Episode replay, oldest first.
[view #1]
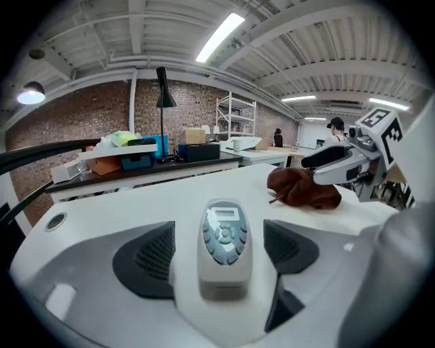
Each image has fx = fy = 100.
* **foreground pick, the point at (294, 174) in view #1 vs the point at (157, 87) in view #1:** The point at (294, 174) in view #1
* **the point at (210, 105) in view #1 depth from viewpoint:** 255.3 cm
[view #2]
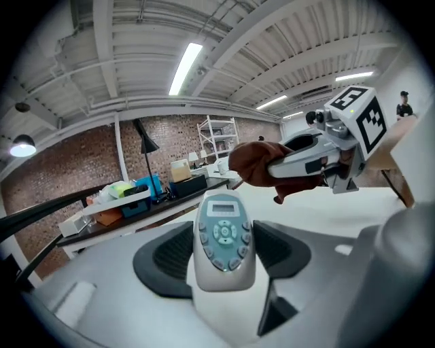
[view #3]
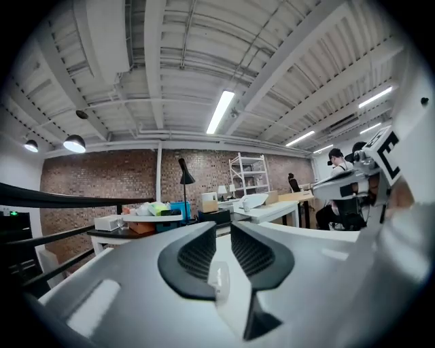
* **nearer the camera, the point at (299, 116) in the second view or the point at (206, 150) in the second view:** The point at (206, 150) in the second view
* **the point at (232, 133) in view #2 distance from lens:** 347.5 cm
